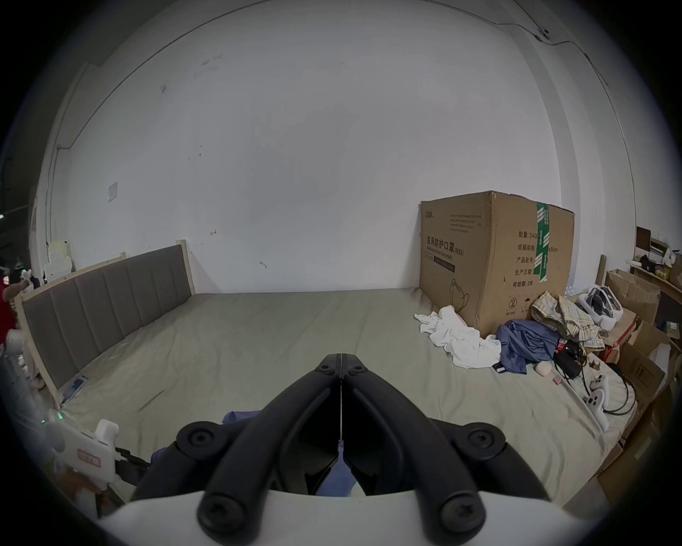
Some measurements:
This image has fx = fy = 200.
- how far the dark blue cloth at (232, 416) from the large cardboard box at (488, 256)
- 787 millimeters
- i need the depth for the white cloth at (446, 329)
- 614 millimeters
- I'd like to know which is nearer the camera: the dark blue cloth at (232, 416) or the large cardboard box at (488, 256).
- the dark blue cloth
